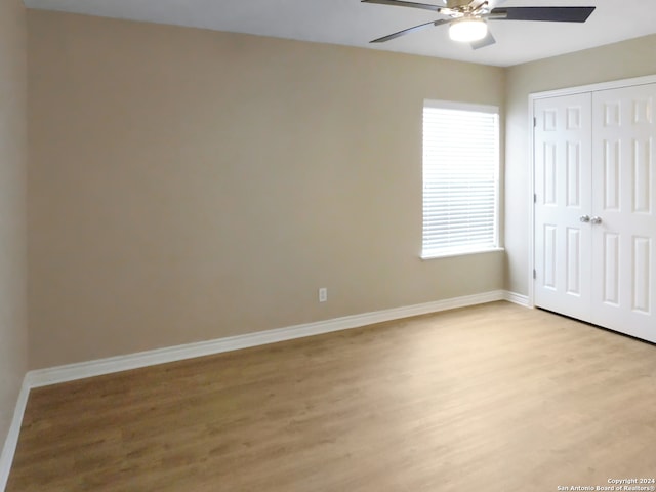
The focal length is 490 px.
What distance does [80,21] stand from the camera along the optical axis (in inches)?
131

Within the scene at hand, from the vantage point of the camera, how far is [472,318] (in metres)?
4.82

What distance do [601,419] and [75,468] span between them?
9.37 feet

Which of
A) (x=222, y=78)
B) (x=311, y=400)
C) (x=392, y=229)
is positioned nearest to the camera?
(x=311, y=400)

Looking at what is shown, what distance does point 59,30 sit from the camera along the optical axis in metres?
3.29

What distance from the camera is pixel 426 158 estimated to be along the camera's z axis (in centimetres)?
490

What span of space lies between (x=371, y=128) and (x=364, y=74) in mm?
485

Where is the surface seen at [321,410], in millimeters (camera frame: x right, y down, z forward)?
(-41, 1005, 2975)

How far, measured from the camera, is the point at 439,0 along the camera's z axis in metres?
3.13

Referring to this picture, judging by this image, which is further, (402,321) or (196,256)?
(402,321)

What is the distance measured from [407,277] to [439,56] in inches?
85.9

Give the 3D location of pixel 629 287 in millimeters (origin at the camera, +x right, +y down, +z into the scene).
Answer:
(2602, 358, 4199)

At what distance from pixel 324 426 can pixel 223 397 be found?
0.77 m

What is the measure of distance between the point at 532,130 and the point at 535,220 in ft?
3.02

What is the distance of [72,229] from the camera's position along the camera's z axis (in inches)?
134

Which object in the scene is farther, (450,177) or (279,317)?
(450,177)

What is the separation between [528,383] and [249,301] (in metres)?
2.21

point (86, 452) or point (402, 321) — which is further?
point (402, 321)

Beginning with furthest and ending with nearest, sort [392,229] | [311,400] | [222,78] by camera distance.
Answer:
[392,229] > [222,78] > [311,400]

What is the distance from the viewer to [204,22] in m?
3.55

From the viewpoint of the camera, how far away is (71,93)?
335 centimetres

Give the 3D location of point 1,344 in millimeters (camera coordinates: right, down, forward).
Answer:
(-1573, 477, 2348)

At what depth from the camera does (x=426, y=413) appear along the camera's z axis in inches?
115
